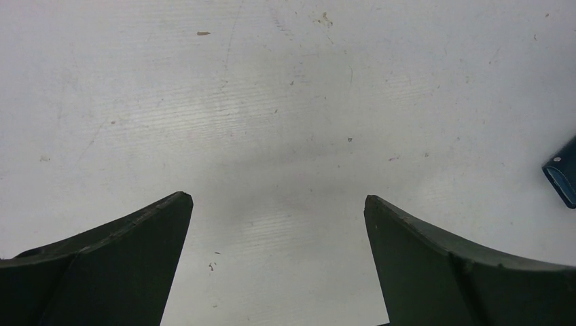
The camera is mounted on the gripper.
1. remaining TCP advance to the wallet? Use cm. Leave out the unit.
13.9
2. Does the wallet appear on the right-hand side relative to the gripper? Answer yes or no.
Yes.
